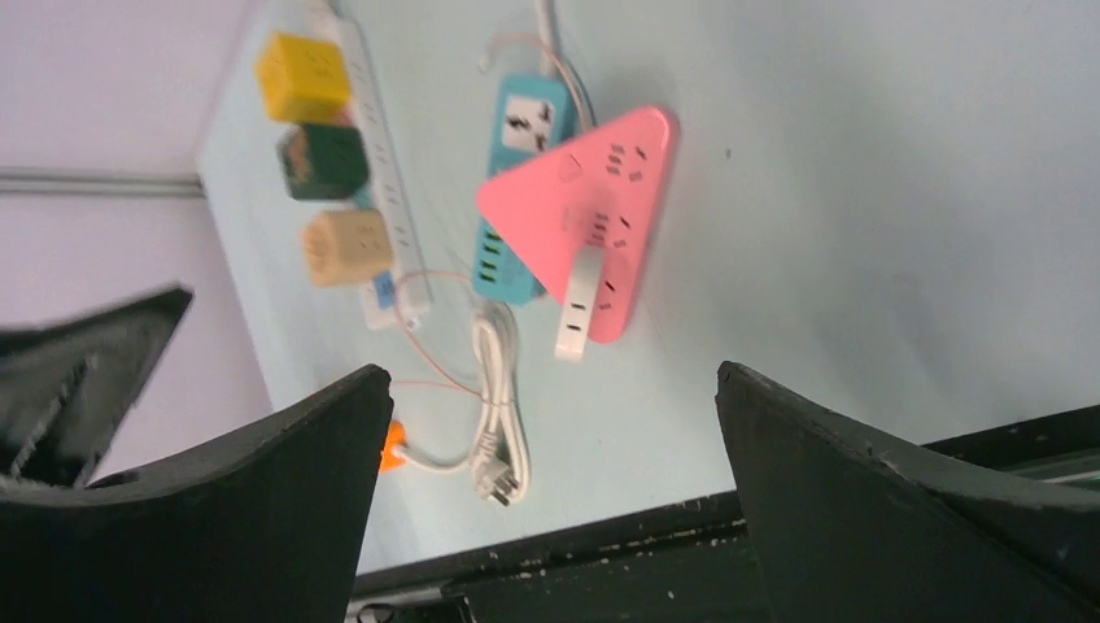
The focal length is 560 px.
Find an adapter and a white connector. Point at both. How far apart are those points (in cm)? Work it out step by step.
Adapter: pixel (536, 110), depth ≈ 37.1 cm
White connector: pixel (579, 304), depth ≈ 30.4 cm
Gap in the image plane ≈ 13.2 cm
Depth gap = 37.1 - 30.4 = 6.7 cm
Distance = √(gap in the image plane² + depth gap²) = √(13.2² + 6.7²) = 14.8 cm
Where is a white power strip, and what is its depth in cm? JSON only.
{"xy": [337, 29], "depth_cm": 52.7}
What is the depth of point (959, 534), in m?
0.060
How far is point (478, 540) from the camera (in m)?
0.537
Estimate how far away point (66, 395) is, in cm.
23.2
